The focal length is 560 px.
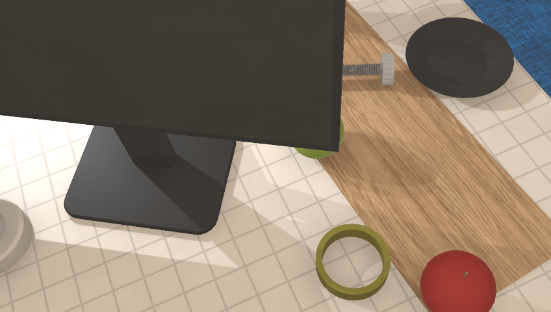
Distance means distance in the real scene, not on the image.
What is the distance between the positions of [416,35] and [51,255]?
624mm

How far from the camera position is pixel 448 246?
71.3 cm

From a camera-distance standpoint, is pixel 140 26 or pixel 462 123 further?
pixel 462 123

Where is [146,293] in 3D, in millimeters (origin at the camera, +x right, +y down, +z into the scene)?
(-164, 175, 713)

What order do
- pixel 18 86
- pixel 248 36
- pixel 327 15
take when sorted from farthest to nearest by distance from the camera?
pixel 18 86 > pixel 248 36 > pixel 327 15

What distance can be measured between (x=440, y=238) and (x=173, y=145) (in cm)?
39.1

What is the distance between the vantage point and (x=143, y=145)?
2.458 feet

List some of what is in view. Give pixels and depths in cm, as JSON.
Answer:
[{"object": "monitor", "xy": [172, 90], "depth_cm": 60.8}, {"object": "bolt", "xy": [374, 69], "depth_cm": 83.1}, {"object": "plate", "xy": [459, 57], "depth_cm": 86.3}]

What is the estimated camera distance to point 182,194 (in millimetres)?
771

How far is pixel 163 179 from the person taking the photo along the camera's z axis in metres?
0.786

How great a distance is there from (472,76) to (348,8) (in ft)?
0.772

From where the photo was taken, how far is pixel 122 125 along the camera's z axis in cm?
69.5

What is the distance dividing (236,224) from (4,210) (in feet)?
1.019

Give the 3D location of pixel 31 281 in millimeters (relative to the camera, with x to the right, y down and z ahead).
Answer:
(-318, 164, 732)

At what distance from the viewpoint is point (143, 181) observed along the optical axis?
2.580 feet

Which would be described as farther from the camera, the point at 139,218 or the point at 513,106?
the point at 513,106

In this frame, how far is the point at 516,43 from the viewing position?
1734mm

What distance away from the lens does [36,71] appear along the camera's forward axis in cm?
62.3
